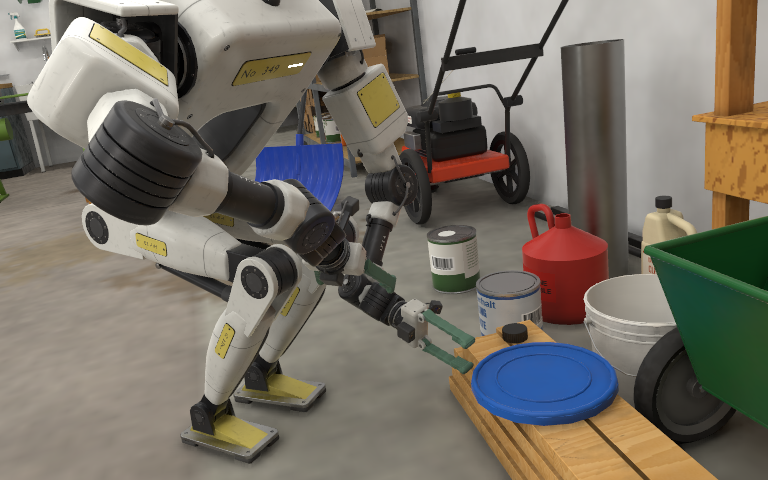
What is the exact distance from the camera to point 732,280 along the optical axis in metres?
0.915

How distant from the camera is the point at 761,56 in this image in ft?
5.715

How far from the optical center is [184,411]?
5.399ft

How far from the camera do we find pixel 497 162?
114.15 inches

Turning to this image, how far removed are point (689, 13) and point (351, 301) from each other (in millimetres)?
1376

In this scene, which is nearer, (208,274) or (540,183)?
(208,274)

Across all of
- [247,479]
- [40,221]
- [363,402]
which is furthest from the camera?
[40,221]

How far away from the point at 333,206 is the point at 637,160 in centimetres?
169.4

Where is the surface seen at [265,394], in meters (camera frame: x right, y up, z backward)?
(-0.299, -0.390, -1.626)

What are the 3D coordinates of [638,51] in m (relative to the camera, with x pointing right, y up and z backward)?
(0.871, 0.645, -2.203)

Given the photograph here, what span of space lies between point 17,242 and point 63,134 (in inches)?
134.71

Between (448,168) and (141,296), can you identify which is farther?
(448,168)

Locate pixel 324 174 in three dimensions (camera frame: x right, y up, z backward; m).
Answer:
(-0.325, 0.357, -3.511)

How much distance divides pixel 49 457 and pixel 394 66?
12.454 feet

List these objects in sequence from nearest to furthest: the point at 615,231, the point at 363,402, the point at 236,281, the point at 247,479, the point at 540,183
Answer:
the point at 236,281, the point at 247,479, the point at 363,402, the point at 615,231, the point at 540,183

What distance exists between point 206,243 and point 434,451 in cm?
63.8

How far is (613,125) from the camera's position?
193.8 cm

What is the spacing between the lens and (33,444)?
1.590 meters

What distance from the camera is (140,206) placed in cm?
66.1

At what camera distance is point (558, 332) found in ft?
5.864

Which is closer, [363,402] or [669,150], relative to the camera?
[363,402]

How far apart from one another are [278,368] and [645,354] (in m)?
0.881

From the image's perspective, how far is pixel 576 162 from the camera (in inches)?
79.05
